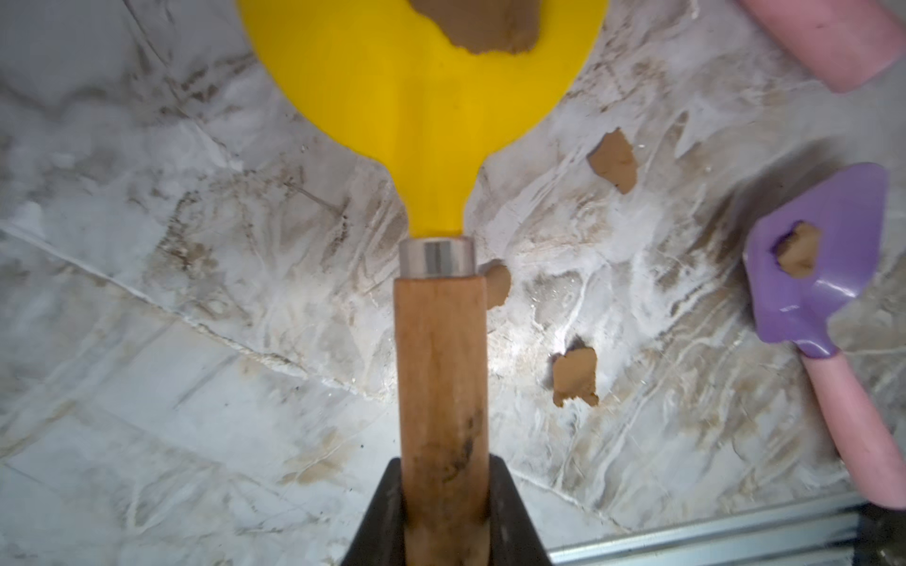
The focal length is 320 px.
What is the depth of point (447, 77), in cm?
6.5
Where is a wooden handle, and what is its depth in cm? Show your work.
Pixel: (439, 319)
Edge pixels: (400, 423), (487, 421)
Size in pixels = √((487 − 400)² + (423 − 421)²) = 87 px
Physical size ≈ 1.9 cm
Distance from the camera = focal length × physical size / size in pixels = 320 × 1.9 / 87 = 7.0 cm
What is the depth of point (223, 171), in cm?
16.7
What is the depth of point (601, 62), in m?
0.160
